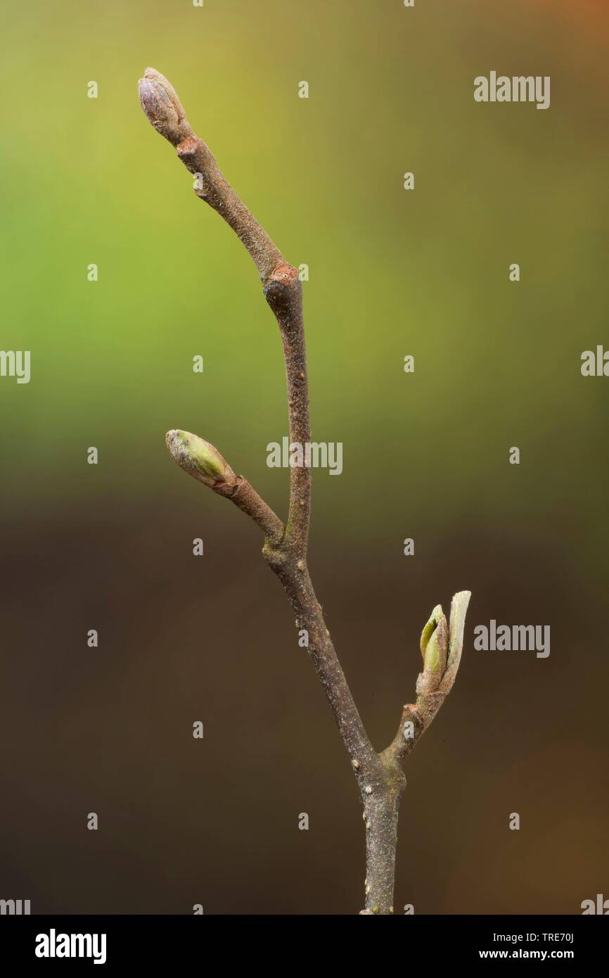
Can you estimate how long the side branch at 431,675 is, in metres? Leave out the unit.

0.020

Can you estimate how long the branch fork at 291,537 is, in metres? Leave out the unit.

0.090

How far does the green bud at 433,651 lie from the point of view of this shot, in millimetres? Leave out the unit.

143

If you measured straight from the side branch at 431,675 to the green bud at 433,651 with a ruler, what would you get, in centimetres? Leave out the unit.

0.3

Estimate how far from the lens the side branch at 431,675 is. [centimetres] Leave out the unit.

14.6

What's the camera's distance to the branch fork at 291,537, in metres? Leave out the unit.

0.141

